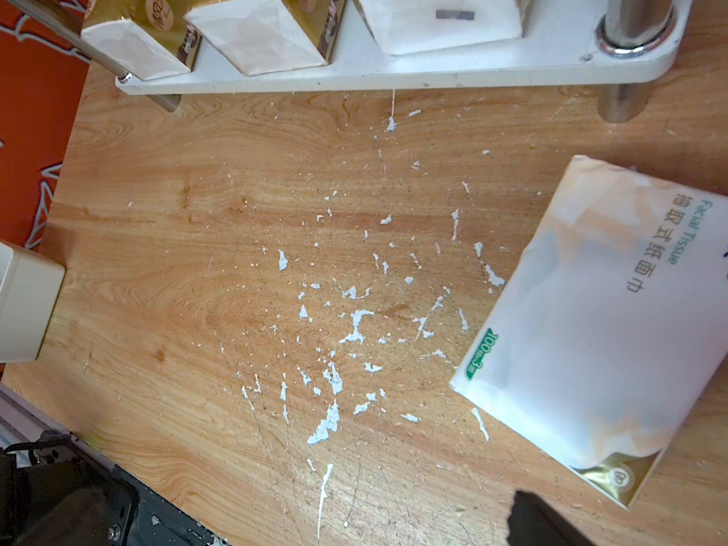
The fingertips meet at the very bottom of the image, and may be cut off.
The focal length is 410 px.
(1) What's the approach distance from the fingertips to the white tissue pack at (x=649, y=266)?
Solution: 4.2 in
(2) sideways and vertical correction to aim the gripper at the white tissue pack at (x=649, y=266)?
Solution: 5.9 in right and 0.5 in up
